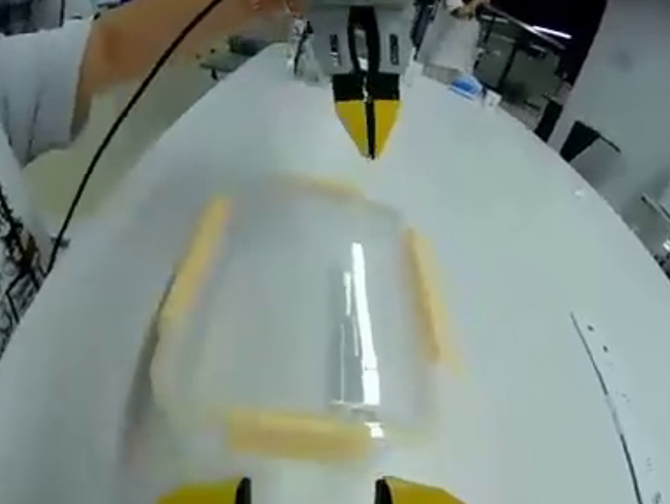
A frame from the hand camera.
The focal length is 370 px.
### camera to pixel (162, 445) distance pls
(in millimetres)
184

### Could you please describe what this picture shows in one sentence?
A wide-angle, partly blurred view from a gripper shows a clear, shiny object with yellowish strips along its edges over a white surface, with another yellow-tipped gripper beyond it and a person's arm at the upper left.

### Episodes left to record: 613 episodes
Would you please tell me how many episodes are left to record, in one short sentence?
There are 613 episodes left to record.

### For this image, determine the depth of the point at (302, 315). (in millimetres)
296

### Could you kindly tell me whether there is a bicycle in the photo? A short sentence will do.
No, there is no bicycle to be seen in the photo.

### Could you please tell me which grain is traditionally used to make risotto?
Short-grain rice, such as Arborio

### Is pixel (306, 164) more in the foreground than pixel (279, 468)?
No

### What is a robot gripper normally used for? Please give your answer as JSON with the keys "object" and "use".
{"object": "robot gripper", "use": "grasping, holding and moving things"}

